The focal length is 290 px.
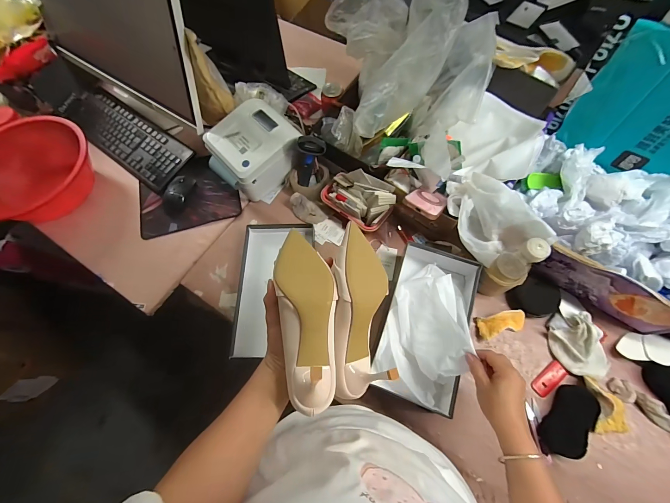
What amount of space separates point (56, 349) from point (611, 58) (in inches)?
73.25

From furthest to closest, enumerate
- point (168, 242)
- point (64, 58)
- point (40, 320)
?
point (40, 320) → point (64, 58) → point (168, 242)

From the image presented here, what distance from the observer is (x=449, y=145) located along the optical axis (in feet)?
2.020

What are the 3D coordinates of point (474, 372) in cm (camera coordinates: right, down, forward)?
(22.1, 19.2, 46.7)

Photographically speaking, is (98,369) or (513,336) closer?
(513,336)

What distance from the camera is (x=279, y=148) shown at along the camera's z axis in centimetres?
67.5

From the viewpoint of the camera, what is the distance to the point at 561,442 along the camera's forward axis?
52.4 centimetres

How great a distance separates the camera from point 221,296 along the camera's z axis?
0.676 metres

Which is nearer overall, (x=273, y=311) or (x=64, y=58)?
(x=273, y=311)

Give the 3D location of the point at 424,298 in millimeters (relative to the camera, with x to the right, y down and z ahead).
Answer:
(181, 95, 595)

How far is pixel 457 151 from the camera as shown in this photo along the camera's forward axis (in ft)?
2.011

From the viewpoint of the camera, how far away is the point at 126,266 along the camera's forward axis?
2.350ft

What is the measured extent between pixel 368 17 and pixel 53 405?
1764mm

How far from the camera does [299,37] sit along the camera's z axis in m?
1.035

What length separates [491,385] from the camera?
43.5 centimetres

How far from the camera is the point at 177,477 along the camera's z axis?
30.2cm

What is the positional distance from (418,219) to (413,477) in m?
0.506

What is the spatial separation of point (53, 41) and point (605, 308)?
1.542 m

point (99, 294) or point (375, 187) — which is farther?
point (99, 294)

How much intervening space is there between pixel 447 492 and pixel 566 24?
247.9 cm

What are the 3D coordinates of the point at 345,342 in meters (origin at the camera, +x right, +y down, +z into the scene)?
(0.014, 0.115, 0.373)

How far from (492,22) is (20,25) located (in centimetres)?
123.2

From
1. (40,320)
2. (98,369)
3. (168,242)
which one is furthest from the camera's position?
(98,369)
